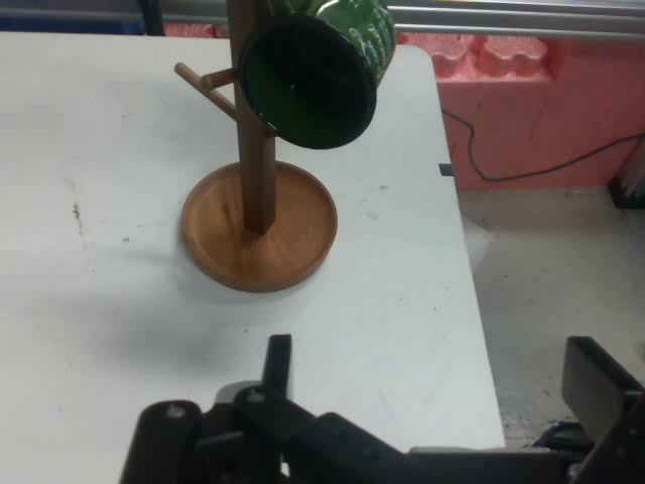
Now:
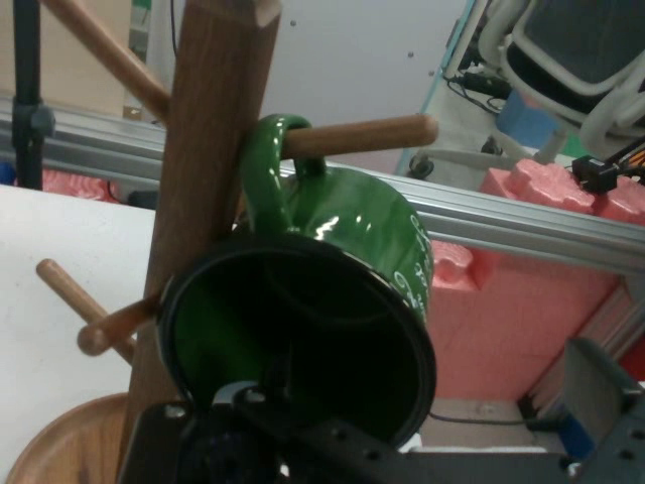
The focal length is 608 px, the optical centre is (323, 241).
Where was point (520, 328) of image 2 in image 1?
[600, 112]
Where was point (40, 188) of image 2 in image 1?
[163, 35]
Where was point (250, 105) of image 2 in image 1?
out of view
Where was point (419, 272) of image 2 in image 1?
[372, 29]
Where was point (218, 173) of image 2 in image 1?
out of view
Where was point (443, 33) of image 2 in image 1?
out of view
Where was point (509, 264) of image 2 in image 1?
[581, 50]
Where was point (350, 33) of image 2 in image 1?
out of view
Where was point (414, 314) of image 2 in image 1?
[353, 43]
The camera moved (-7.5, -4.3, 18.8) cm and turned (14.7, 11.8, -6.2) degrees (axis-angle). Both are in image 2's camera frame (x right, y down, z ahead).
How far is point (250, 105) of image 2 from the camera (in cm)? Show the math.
Match in image 1: out of view, so can't triangulate
Estimated depth ≈ 17.8 cm
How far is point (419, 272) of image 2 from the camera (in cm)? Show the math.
Match in image 1: (372, 29)
Lens distortion: small
Without the rotation = (372, 29) rotated by (-14.7, -11.8, 6.2) degrees = (260, 192)
Disparity in x = 260 - 419 = -159 px
Pixels from centre = 260 - 323 = -63 px
Depth = (focal length · move right - pixels from centre · move ahead) / disparity = (608 · (-7.5) - (-63) · 18.8) / (-159) = (-4560 - (-1184.4)) / (-159) = -3375.6 / (-159) = 21.2 cm
